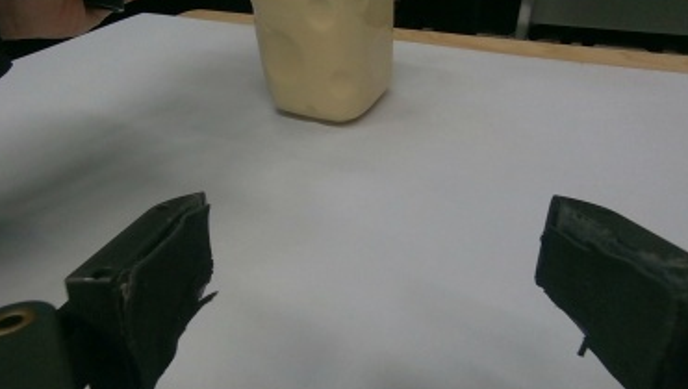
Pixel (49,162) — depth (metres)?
0.292
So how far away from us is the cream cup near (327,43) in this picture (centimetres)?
25.6
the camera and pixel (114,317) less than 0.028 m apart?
Nope
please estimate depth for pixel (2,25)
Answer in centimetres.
20.0
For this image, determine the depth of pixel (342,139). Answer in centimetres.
28.7
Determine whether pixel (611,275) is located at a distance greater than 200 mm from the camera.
Nope
